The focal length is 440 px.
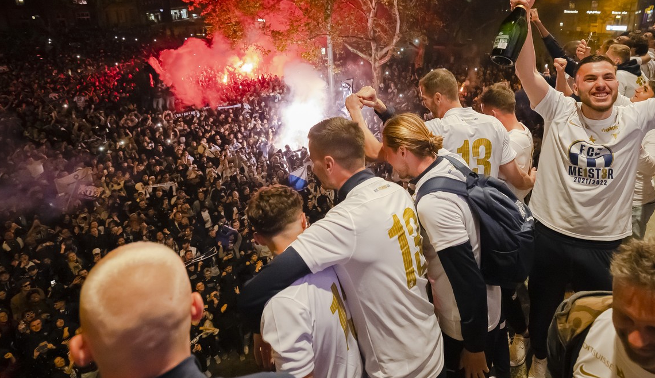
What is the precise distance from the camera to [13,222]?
8.50 meters

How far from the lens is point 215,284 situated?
6740 mm

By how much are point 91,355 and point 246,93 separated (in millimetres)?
20452

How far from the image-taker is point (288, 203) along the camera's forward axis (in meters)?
2.37

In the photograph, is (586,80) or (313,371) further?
(586,80)

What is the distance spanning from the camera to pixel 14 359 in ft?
16.4

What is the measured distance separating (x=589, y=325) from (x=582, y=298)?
16cm

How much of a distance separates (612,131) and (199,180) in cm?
887

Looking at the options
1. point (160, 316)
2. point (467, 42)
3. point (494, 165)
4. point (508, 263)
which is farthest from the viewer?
point (467, 42)

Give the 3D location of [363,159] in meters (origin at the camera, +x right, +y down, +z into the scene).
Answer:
(0.22, -0.18, 2.56)

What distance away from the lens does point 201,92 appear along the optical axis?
25.0m

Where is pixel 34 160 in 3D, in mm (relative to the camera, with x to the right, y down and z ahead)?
(-7279, -719, 11383)

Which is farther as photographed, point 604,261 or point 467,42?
point 467,42

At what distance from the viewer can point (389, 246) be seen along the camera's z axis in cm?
225

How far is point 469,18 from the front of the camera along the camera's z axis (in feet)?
79.3

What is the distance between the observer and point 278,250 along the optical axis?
242 centimetres

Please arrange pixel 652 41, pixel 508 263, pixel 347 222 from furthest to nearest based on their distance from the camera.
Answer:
pixel 652 41 → pixel 508 263 → pixel 347 222

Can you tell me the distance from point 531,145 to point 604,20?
124 ft

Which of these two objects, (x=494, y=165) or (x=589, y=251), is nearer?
(x=589, y=251)

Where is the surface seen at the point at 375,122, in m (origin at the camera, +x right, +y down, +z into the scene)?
(1.68, -2.29, 14.89)

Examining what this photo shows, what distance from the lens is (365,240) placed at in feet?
7.23

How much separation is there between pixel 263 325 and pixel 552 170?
2410 mm

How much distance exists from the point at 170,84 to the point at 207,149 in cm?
1668
